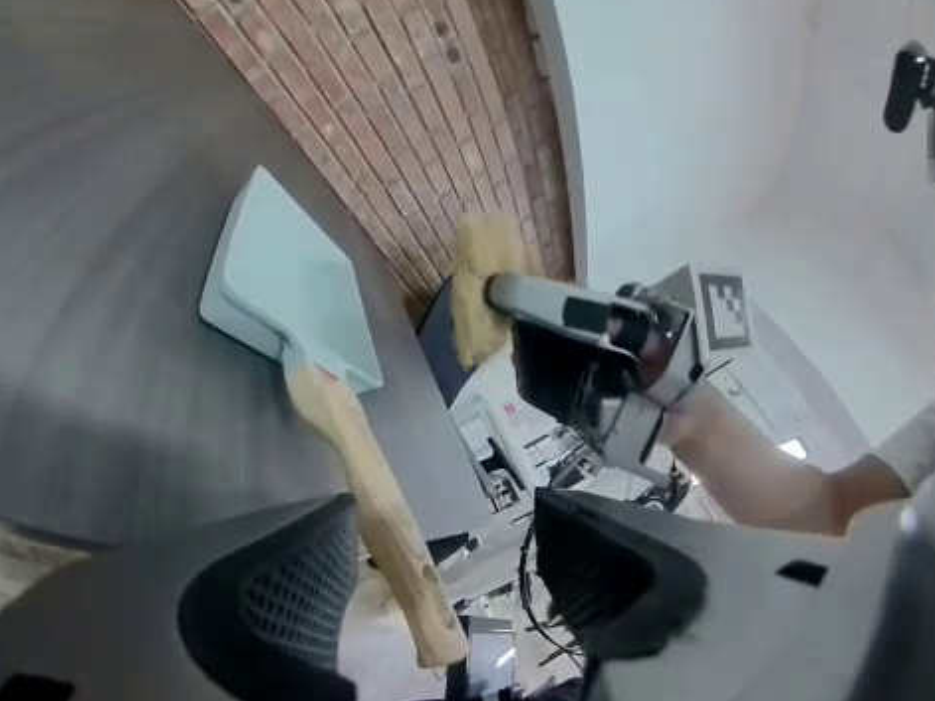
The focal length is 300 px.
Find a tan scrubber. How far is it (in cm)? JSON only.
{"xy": [491, 247], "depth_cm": 18.4}
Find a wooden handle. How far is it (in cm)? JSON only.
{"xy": [324, 400], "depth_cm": 15.0}
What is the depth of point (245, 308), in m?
0.149
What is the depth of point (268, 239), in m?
0.265
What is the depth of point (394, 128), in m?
0.645
